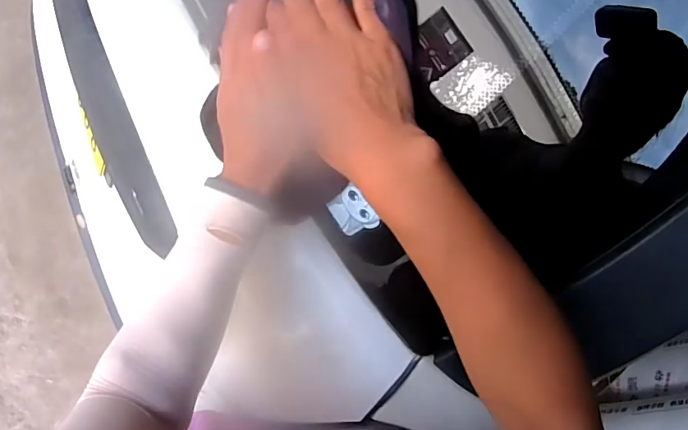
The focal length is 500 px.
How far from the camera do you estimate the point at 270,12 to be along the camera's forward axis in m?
0.36

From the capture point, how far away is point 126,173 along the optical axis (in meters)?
0.50

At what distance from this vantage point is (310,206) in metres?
0.43

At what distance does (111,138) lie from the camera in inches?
19.81

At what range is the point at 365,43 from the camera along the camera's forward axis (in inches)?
12.62

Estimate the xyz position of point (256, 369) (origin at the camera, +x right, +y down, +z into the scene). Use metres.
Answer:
(-0.091, 0.168, 0.522)

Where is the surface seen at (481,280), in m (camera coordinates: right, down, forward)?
(0.085, 0.040, 0.298)

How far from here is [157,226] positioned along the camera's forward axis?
0.49 meters

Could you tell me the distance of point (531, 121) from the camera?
1420mm

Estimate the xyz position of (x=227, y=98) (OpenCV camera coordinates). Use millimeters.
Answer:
(-89, -90, 374)

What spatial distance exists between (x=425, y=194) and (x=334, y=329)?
0.21 m

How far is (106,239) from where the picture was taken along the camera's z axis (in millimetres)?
840

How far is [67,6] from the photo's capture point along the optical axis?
0.51 m

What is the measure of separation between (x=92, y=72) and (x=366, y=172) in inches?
14.79
